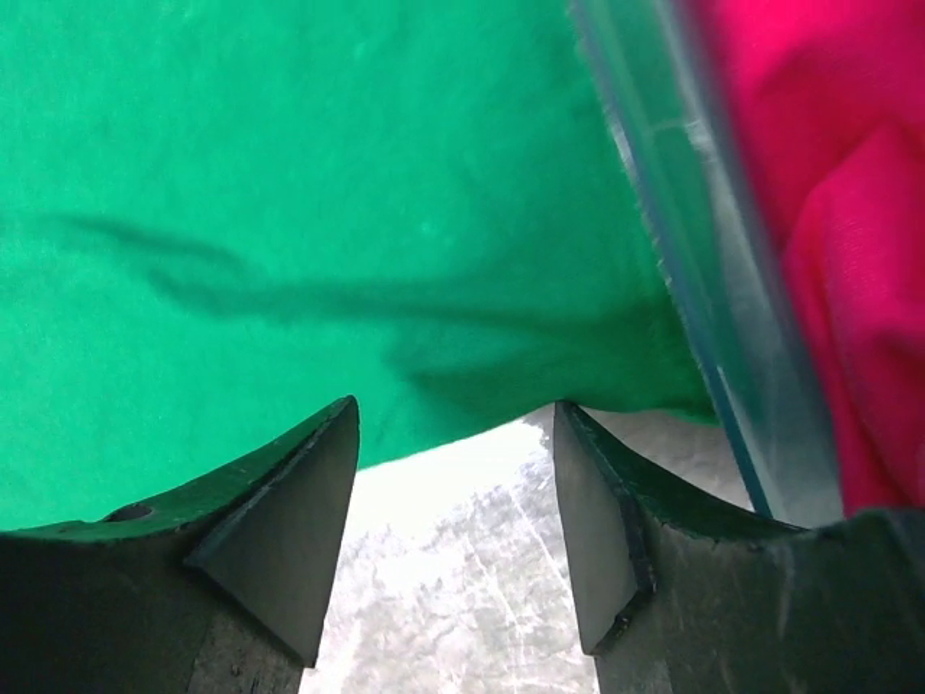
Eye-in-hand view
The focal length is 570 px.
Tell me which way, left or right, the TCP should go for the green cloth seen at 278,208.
Hmm, left.
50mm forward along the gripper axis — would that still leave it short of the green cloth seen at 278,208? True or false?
True.
